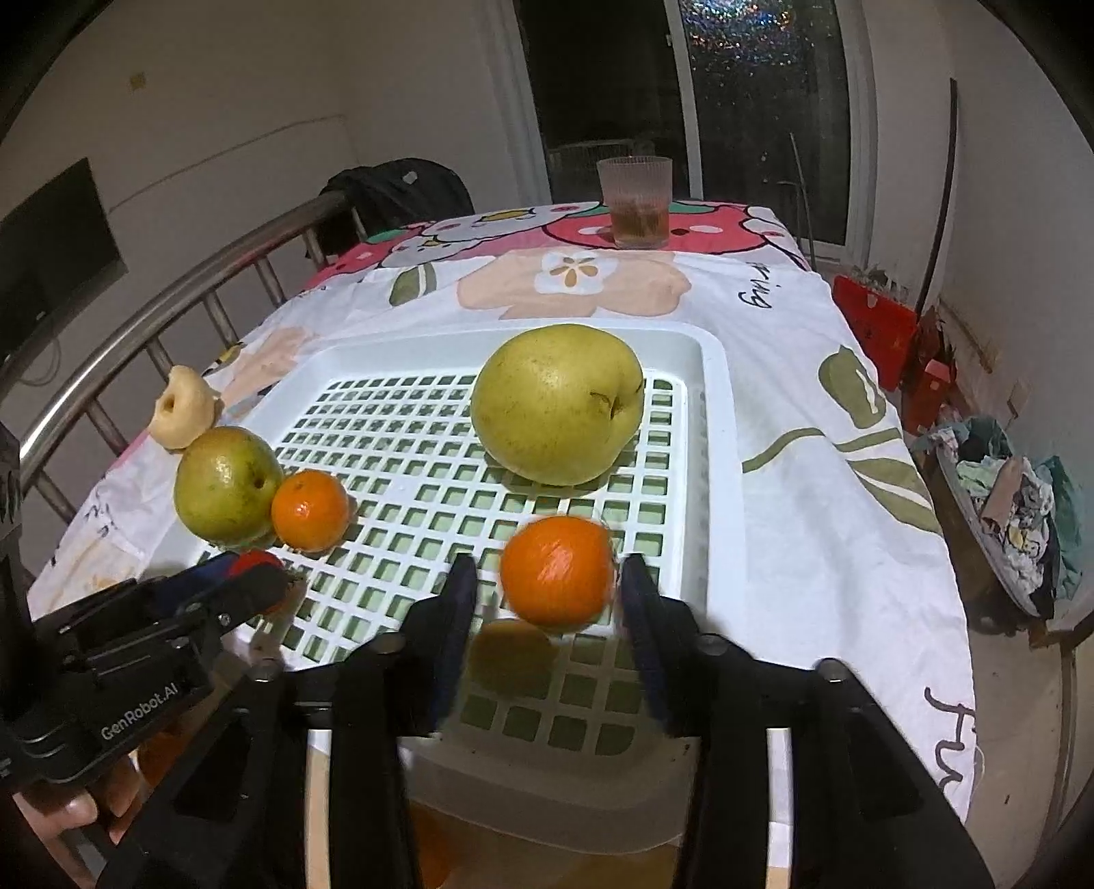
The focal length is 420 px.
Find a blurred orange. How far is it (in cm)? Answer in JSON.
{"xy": [558, 572], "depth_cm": 12.1}
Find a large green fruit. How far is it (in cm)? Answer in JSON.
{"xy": [226, 483], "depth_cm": 16.2}
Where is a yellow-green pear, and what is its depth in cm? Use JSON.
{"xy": [558, 404], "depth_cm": 15.0}
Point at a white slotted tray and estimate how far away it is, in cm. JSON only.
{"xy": [718, 438], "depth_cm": 16.4}
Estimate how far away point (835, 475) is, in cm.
16.1
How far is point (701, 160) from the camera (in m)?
1.40
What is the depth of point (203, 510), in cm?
15.8
